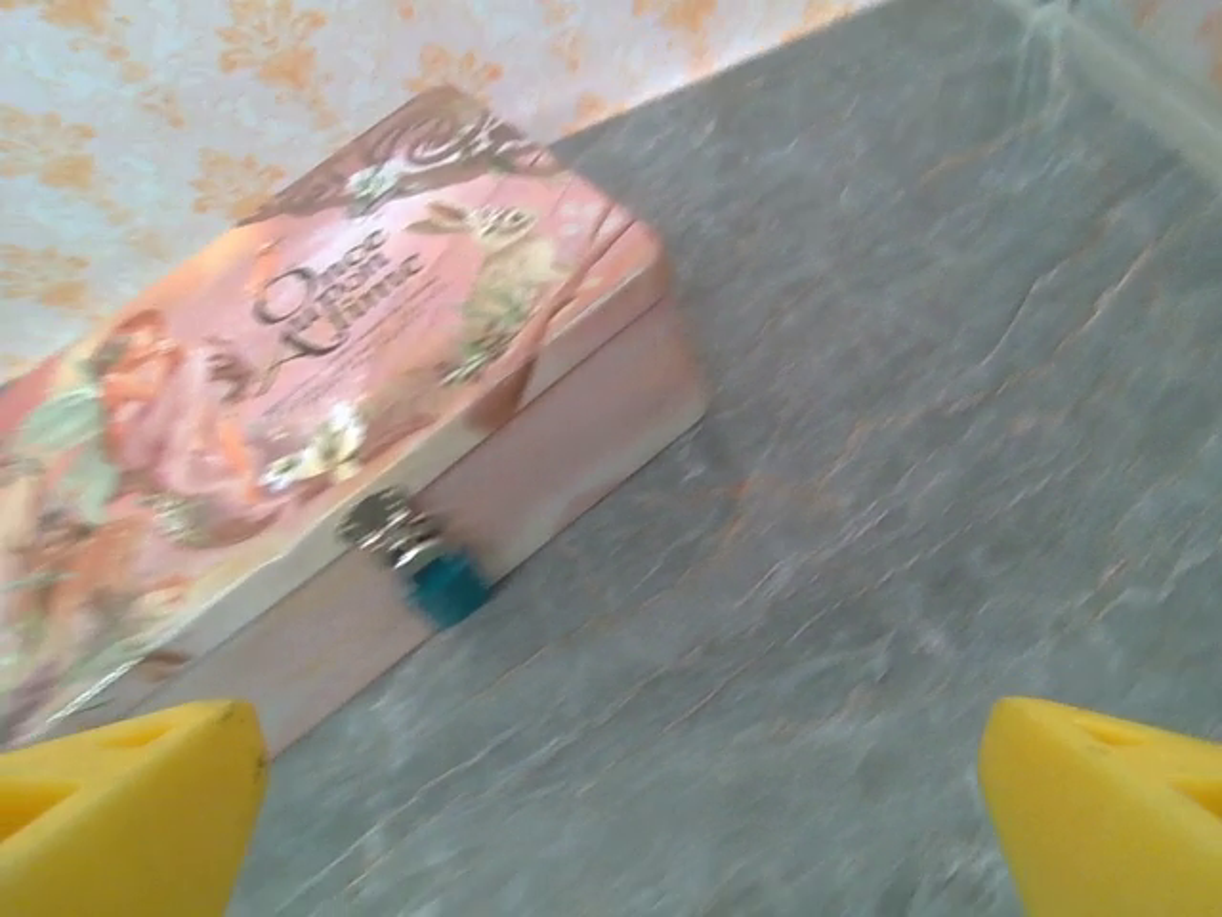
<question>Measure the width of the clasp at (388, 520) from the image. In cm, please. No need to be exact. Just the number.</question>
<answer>2</answer>
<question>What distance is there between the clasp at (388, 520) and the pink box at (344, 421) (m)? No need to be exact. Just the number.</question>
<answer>0.04</answer>
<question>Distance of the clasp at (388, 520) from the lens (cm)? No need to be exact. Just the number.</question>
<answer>23</answer>
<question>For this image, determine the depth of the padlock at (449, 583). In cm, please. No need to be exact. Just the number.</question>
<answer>25</answer>
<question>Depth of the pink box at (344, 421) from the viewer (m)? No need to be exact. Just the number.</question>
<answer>0.23</answer>
